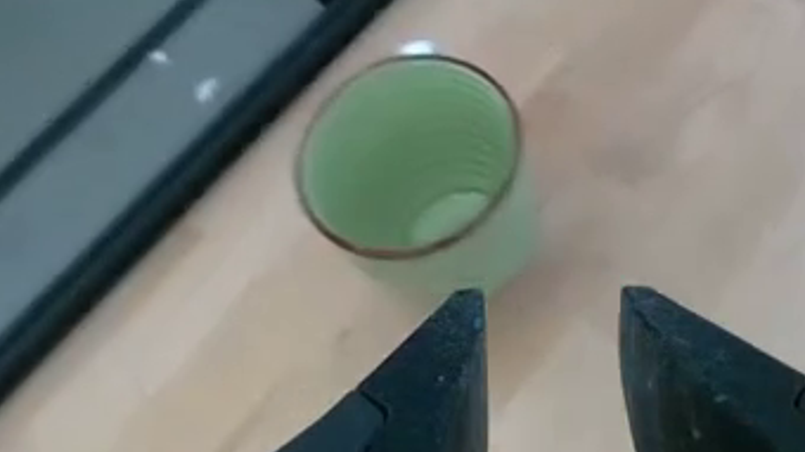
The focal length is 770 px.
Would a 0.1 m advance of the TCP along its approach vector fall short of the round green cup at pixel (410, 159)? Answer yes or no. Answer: yes
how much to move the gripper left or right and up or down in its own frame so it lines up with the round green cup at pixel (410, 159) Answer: Shift 0.039 m left and 0.052 m down.
